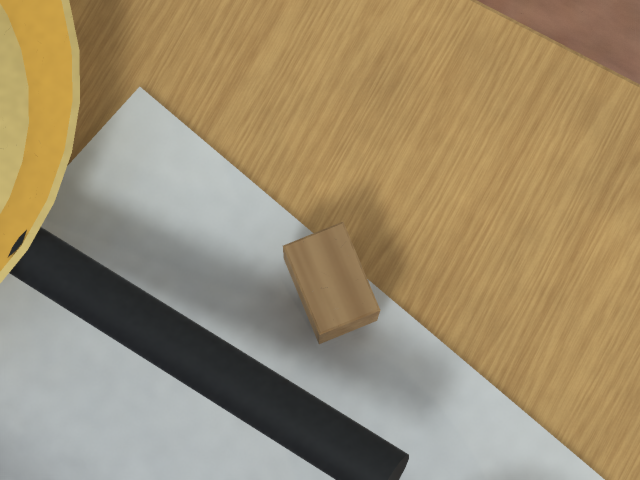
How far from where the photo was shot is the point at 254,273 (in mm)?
676

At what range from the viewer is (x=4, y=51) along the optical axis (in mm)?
691

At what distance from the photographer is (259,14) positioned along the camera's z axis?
0.699 m

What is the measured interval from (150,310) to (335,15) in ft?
0.527

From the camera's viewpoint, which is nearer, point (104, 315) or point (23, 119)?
point (104, 315)

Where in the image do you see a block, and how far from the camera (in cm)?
[331, 282], 64.2 cm

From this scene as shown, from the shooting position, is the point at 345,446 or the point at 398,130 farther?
the point at 398,130

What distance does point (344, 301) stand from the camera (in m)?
0.641

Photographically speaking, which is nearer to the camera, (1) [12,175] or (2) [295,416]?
(2) [295,416]

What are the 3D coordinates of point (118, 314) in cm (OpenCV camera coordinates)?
(-7.6, 2.8, 62.2)

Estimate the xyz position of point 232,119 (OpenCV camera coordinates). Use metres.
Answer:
(-0.037, -0.051, 0.690)

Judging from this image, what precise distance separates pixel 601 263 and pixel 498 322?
0.163 feet

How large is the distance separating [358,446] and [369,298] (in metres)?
0.070

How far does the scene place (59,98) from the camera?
657 mm

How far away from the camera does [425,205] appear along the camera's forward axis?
685mm

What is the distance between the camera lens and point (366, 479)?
59.2cm

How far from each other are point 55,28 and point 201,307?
127mm

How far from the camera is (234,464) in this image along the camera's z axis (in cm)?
66.3
